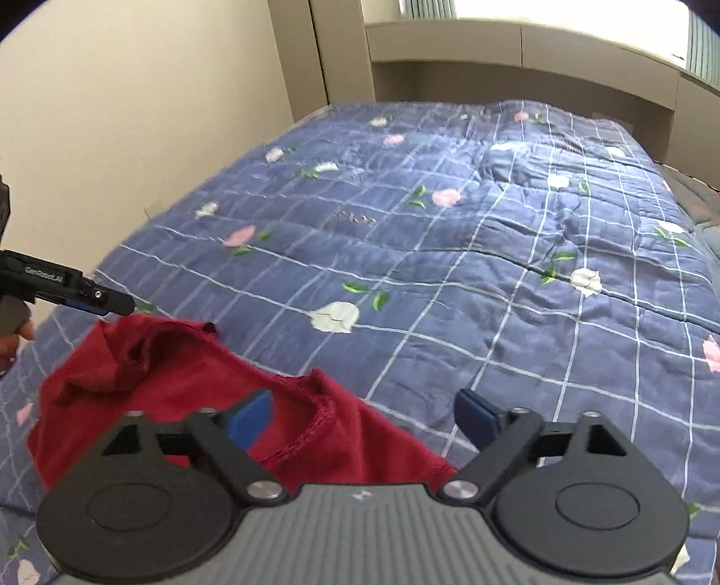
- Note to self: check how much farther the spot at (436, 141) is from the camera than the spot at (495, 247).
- 0.296 m.
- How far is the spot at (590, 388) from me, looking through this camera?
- 0.216 m.
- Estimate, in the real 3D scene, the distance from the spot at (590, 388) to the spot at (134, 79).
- 1.639 m.
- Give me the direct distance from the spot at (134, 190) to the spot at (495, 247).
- 1.413 m.
